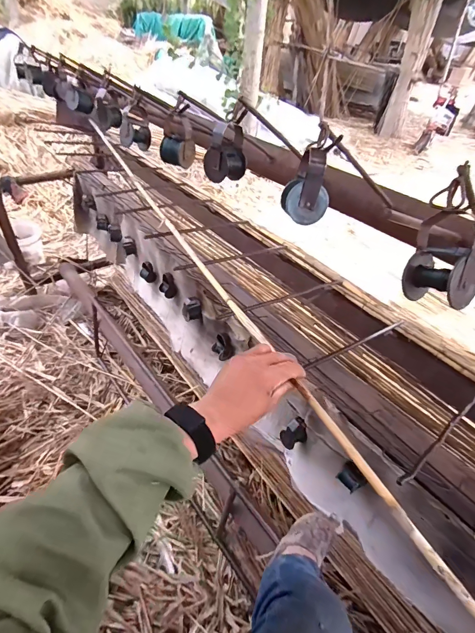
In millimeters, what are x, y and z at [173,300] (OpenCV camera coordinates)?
(-224, -54, 1190)

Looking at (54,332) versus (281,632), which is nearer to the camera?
(281,632)

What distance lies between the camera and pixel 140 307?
71.54 inches

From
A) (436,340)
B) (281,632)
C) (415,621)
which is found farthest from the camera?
(415,621)

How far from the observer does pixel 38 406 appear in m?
1.381

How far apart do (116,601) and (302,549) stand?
575 millimetres

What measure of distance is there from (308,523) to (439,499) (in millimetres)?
345

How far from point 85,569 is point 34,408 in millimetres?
1317

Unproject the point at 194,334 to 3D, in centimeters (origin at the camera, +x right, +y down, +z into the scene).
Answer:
(-14.5, 6.0, 114.8)

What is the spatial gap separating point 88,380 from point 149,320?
1.374 feet

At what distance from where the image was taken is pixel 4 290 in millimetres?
2094

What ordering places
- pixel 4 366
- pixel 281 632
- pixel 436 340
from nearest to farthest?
1. pixel 281 632
2. pixel 436 340
3. pixel 4 366

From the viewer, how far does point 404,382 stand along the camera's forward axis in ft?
2.636

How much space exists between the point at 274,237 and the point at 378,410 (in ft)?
1.576

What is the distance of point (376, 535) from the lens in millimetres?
726

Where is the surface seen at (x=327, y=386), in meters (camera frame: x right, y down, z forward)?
(0.178, 0.140, 0.678)

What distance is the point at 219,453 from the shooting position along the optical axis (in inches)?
49.88

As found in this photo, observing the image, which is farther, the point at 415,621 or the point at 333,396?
the point at 415,621

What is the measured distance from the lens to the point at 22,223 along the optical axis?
2.390 meters

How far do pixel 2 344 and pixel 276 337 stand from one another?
1.478 metres

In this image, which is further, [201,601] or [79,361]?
[79,361]

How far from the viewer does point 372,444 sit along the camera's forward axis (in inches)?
24.13

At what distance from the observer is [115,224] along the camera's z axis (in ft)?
4.993
